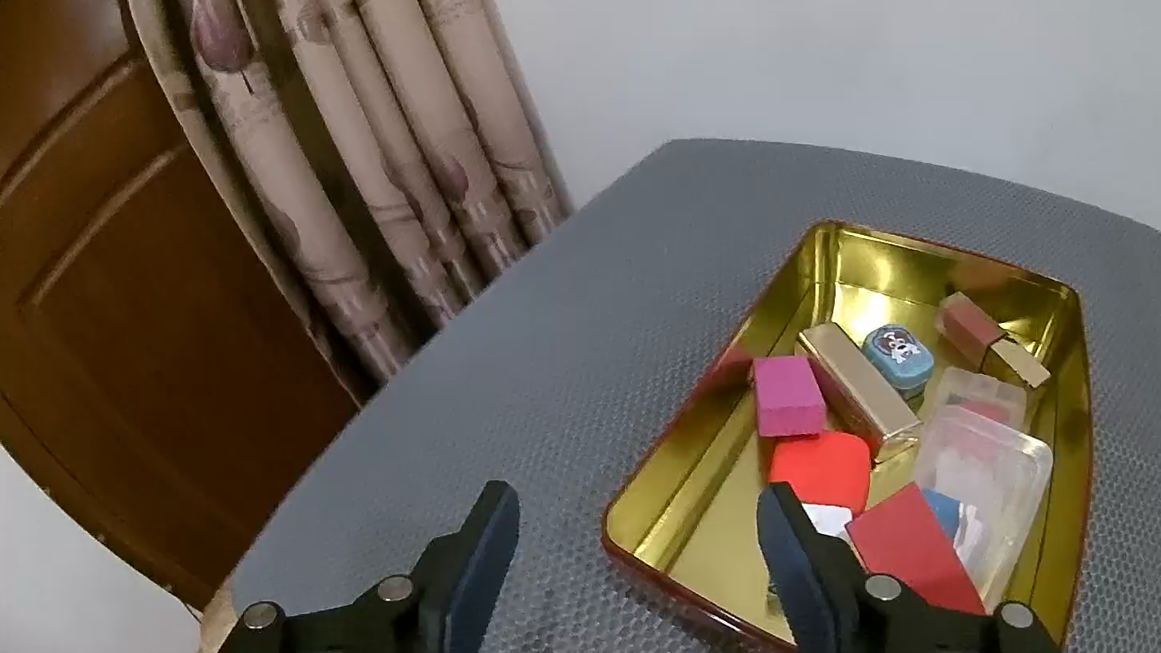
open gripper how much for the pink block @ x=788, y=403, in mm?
A grasp on the pink block @ x=788, y=403 requires a jaw opening of about 30 millimeters.

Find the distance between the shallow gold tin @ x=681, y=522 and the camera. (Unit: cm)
Looking through the camera, the shallow gold tin @ x=681, y=522 is about 21.8 centimeters away.

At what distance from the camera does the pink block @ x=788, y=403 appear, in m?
From the lens, the pink block @ x=788, y=403 is about 0.212 meters away.

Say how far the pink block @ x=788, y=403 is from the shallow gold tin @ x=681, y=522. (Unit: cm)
Measured point to point, the pink block @ x=788, y=403 and the shallow gold tin @ x=681, y=522 are 7.3 centimeters apart.

